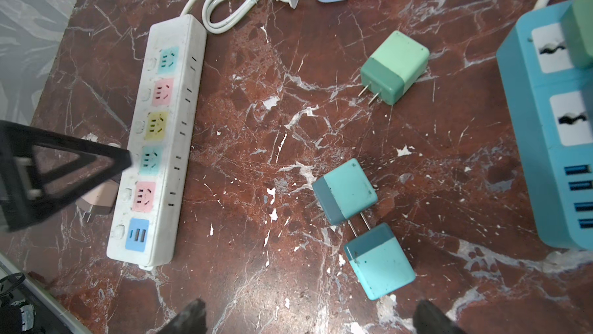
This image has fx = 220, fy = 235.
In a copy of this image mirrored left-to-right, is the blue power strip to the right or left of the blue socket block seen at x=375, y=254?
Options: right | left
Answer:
left
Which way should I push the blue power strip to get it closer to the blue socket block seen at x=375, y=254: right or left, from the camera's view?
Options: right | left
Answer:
left
